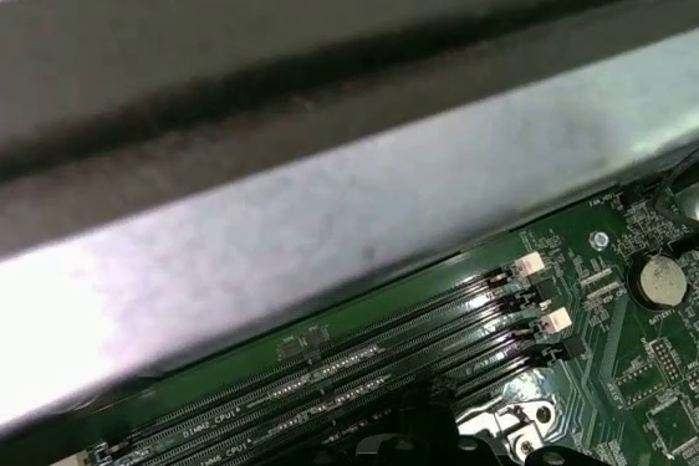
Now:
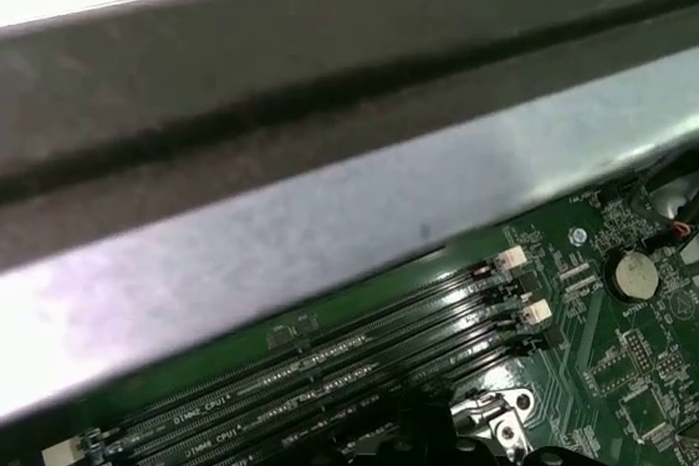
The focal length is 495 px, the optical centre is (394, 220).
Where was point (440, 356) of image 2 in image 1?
[456, 366]
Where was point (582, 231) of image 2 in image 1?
[604, 235]
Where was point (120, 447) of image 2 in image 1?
[128, 462]
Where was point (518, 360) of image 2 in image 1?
[537, 371]
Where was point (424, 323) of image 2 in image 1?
[439, 333]
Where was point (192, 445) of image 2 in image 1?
[201, 459]
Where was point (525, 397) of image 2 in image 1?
[546, 409]
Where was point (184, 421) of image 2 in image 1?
[193, 435]
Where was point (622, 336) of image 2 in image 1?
[648, 345]
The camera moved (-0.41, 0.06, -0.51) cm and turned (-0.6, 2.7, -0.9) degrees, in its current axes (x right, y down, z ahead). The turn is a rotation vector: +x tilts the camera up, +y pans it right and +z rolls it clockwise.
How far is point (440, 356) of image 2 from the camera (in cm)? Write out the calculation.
In image 1: (456, 366)
Lens distortion: small
With the camera's turn undone = (456, 366) rotated by (0.6, -2.7, 0.9) degrees = (430, 360)
Shift in x = 430 − 440 = -10 px
Pixels from centre = 430 − 394 = 36 px
Depth = (focal length × move right − pixels from centre × move ahead) ÷ shift = (495 × (-0.41) − 36 × (-0.51)) ÷ (-10) = (-202.95 − (-18.36)) ÷ (-10) = -184.59 ÷ (-10) = 18.5 cm
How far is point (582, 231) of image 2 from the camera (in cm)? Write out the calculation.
In image 1: (604, 235)
Lens distortion: small
With the camera's turn undone = (604, 235) rotated by (0.6, -2.7, 0.9) degrees = (577, 233)
Shift in x = 577 − 582 = -5 px, too small to triangulate
Depth by eye ≈ 20.3 cm
